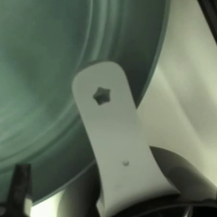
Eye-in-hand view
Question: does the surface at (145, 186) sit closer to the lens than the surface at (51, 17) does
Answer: yep

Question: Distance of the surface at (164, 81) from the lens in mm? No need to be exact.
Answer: approx. 234 millimetres

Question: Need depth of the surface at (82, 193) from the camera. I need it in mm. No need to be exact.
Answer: approx. 221 millimetres

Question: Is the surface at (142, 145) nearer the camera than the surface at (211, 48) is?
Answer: yep

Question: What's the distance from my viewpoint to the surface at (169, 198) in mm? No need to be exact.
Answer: approx. 174 millimetres

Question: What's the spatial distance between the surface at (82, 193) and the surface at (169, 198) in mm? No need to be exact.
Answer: approx. 66 millimetres

